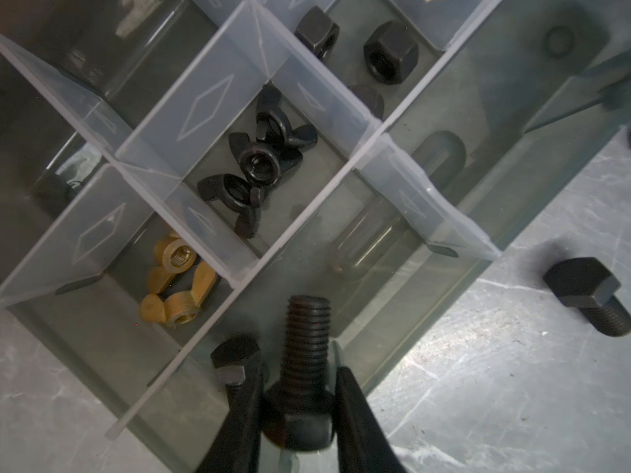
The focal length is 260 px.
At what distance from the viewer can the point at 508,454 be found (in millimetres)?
167

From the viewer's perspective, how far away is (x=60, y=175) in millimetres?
141

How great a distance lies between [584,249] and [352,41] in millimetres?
170

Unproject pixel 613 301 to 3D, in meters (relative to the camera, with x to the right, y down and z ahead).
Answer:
(0.151, 0.031, 0.146)

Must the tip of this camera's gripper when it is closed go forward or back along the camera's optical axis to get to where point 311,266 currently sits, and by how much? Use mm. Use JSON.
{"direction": "forward", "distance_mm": 57}

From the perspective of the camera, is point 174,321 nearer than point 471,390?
Yes

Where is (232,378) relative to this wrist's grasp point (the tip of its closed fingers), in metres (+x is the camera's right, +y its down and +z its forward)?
(-0.035, 0.017, 0.036)

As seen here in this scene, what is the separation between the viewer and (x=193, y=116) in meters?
0.109

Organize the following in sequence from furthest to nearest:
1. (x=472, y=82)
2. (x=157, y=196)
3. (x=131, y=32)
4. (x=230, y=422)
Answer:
(x=472, y=82)
(x=131, y=32)
(x=157, y=196)
(x=230, y=422)

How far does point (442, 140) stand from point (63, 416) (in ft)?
0.888

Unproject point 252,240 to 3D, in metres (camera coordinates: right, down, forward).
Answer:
(-0.036, 0.002, 0.149)

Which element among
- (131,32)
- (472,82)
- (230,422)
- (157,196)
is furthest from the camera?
(472,82)

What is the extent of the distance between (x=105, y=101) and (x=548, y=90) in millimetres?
243

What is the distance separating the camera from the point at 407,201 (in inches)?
4.91

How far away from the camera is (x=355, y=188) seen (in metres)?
0.150

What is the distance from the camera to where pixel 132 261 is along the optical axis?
0.481 ft

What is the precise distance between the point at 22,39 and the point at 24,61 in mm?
17

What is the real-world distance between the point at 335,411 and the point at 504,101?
16.9 cm

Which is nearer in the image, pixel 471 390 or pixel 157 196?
pixel 157 196

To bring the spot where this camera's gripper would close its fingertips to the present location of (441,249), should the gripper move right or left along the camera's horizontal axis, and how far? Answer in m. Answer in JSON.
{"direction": "right", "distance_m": 0.069}

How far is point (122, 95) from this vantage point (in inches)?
5.52

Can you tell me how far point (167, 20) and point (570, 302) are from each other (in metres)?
0.257

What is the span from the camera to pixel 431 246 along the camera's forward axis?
149 millimetres

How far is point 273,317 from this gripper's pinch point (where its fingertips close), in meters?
0.061

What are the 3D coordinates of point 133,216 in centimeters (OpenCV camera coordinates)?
(-9.3, -1.0, 12.9)

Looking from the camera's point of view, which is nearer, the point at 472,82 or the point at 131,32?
the point at 131,32

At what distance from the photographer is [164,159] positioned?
4.47 inches
